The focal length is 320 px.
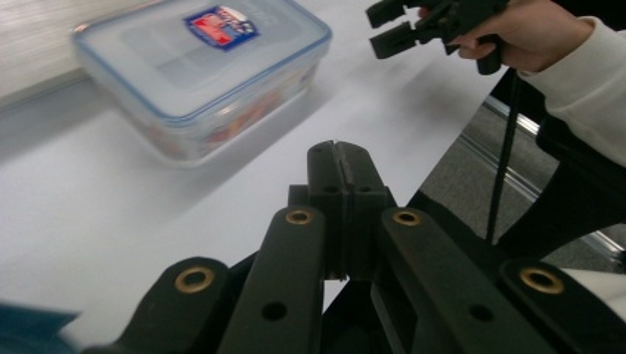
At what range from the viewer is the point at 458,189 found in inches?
48.87

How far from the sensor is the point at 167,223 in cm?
24.1

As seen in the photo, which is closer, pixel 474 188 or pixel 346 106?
pixel 346 106

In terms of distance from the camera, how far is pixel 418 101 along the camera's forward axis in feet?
1.305

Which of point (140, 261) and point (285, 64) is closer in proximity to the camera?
point (140, 261)

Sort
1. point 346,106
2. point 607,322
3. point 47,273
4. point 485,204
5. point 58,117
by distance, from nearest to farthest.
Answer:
point 607,322
point 47,273
point 58,117
point 346,106
point 485,204

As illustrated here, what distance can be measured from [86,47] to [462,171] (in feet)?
4.321

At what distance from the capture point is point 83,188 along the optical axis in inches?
9.42

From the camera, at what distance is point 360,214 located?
87 mm

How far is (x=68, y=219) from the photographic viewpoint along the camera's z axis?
8.86 inches

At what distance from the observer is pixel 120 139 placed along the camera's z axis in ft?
0.881

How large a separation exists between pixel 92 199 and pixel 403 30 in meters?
0.295

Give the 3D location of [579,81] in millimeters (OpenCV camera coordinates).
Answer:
(258, -93, 308)

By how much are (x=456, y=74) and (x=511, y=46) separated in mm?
128

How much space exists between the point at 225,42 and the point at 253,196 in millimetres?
129

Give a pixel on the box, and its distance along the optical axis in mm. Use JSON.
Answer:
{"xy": [201, 75], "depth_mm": 237}

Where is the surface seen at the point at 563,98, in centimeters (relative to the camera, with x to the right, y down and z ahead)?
(25.7, -8.1, 32.6)

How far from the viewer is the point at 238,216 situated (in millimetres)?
258
